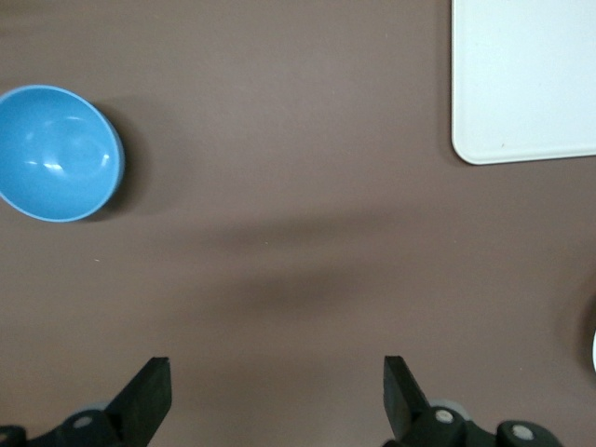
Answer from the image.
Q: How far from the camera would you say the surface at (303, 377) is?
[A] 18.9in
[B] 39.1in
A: A
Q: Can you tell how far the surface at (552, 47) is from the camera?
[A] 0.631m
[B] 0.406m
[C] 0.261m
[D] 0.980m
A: B
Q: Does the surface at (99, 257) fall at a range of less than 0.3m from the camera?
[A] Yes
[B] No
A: B
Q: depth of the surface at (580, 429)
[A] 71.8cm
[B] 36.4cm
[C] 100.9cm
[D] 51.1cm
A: D
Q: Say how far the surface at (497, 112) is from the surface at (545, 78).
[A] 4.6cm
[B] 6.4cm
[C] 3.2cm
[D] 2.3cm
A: B
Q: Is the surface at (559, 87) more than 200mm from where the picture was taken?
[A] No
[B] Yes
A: B
